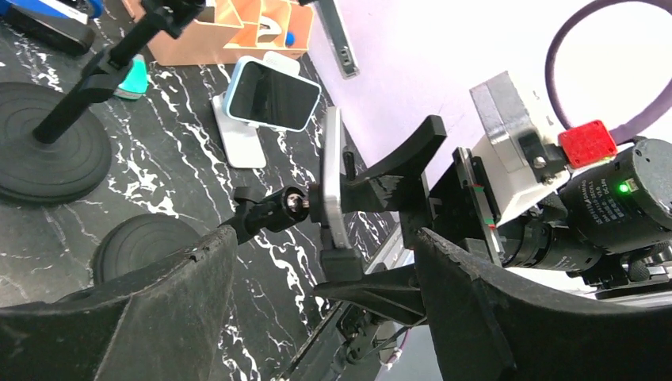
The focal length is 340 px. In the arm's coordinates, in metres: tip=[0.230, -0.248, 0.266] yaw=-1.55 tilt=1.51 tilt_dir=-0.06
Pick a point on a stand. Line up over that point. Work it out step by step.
Stand: at (55, 148)
Going straight down, the gripper lands at: (91, 323)
Error right in the image ≈ -0.082 m
Error up in the image ≈ 0.127 m
Image right, in the arm's axes = (cos(yaw), sin(yaw)) = (cos(-1.55), sin(-1.55)) = (0.021, -1.000)
Image up, in the arm's axes = (-sin(yaw), cos(yaw)) = (1.000, 0.021)
Move = error right × image right + error up × image up = -0.082 × (0.021, -1.000) + 0.127 × (1.000, 0.021) = (0.125, 0.085) m
New position = tip + move = (0.230, -0.248) + (0.125, 0.085) = (0.355, -0.163) m
Length of the move = √(0.125² + 0.085²) = 0.151 m
Lined up before the move (within 0.02 m)? 0.151 ≥ 0.02, so no
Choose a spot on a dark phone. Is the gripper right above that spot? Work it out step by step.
Dark phone: at (273, 99)
Going straight down, the gripper lands at: (91, 323)
Error right in the image ≈ 0.084 m
Error up in the image ≈ 0.279 m
Image right, in the arm's axes = (cos(yaw), sin(yaw)) = (cos(-1.55), sin(-1.55)) = (0.021, -1.000)
Image up, in the arm's axes = (-sin(yaw), cos(yaw)) = (1.000, 0.021)
Move = error right × image right + error up × image up = 0.084 × (0.021, -1.000) + 0.279 × (1.000, 0.021) = (0.281, -0.078) m
New position = tip + move = (0.230, -0.248) + (0.281, -0.078) = (0.511, -0.326) m
Length of the move = √(0.281² + (-0.078)²) = 0.292 m
Lined up (within 0.02 m)? 0.292 ≥ 0.02, so no
